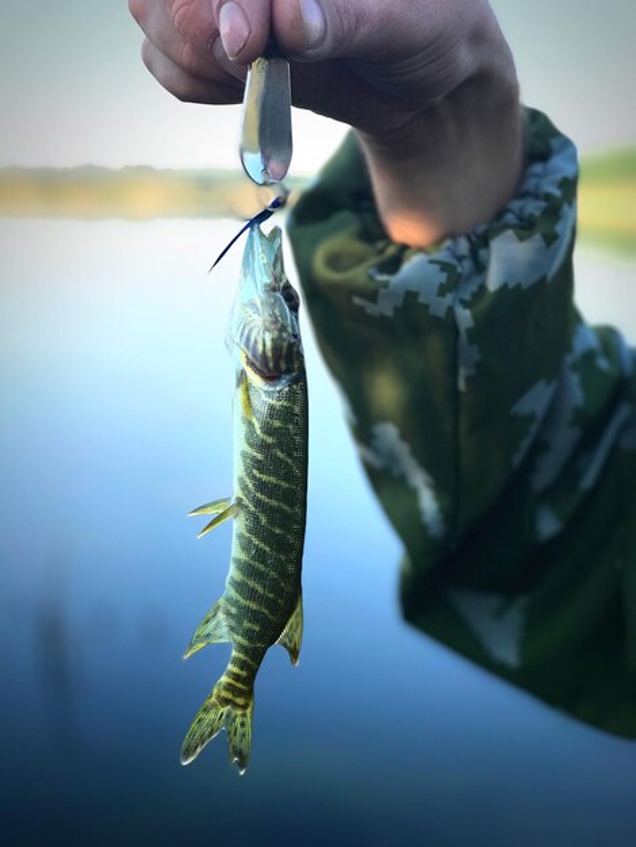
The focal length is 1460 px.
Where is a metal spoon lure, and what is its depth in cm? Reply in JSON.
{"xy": [267, 119], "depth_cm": 46.7}
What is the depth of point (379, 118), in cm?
66.3
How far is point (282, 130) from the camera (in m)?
0.471
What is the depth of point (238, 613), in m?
0.533
